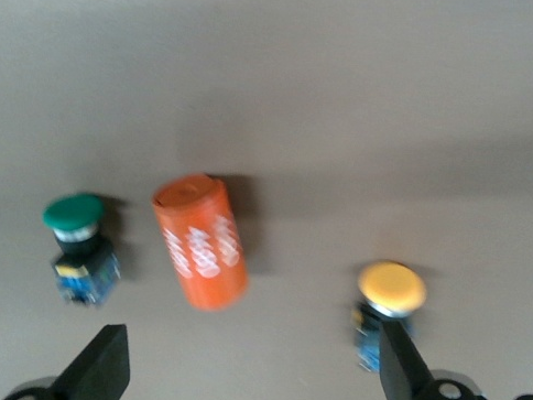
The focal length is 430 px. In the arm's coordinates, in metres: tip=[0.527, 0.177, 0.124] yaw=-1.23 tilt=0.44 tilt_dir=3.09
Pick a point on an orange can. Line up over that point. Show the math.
Orange can: pixel (193, 209)
Where the gripper would land: (300, 176)
Offset right in the picture ≈ -0.058 m
Offset up in the picture ≈ -0.006 m
Picture right, in the arm's axes = (cos(yaw), sin(yaw)) = (cos(-1.23), sin(-1.23)) = (0.334, -0.942)
Picture up, in the arm's axes = (-sin(yaw), cos(yaw)) = (0.942, 0.334)
Move = offset right · picture right + offset up · picture up = -0.058 · (0.334, -0.942) + (-0.006) · (0.942, 0.334) = (-0.025, 0.053) m
Target = tip + move = (0.527, 0.177) + (-0.025, 0.053) = (0.502, 0.230) m
Length of the move = √((-0.025)² + 0.053²) = 0.059 m
Lined up before moving (within 0.02 m)? 0.059 ≥ 0.02, so no
